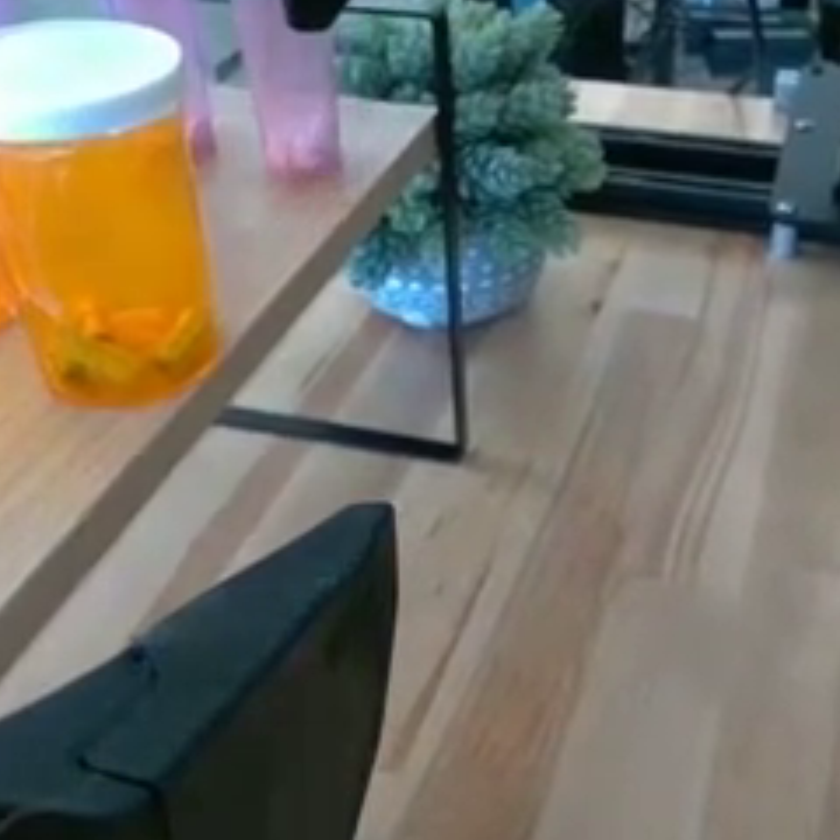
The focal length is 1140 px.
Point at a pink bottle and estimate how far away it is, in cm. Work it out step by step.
Location: (292, 57)
Opposite edges: (245, 68), (330, 49)
Apparent size = √((330 - 245)² + (68 - 49)²) = 87 px
Actual size ≈ 2.4 cm
Distance = focal length × actual size / apparent size = 1140 × 2.4 / 87 = 31.4 cm
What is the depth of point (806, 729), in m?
0.347
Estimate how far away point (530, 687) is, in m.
0.361
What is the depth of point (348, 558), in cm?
9.1
